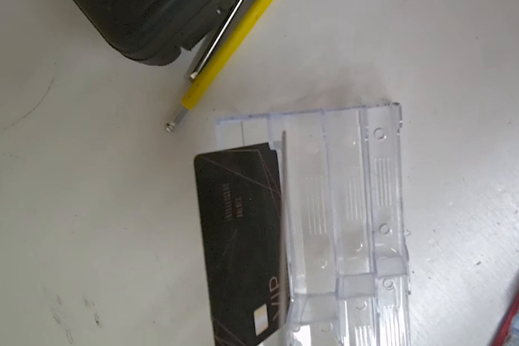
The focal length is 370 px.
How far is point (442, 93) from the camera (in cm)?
24.5
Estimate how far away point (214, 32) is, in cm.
24.2
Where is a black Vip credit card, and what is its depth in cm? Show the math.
Position in the image: (238, 176)
Edge pixels: (234, 149), (256, 345)
Apparent size = √((256 - 234)² + (345 - 149)²) = 197 px
Physical size ≈ 8.6 cm
Distance = focal length × physical size / apparent size = 370 × 8.6 / 197 = 16.2 cm
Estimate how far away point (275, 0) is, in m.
0.240
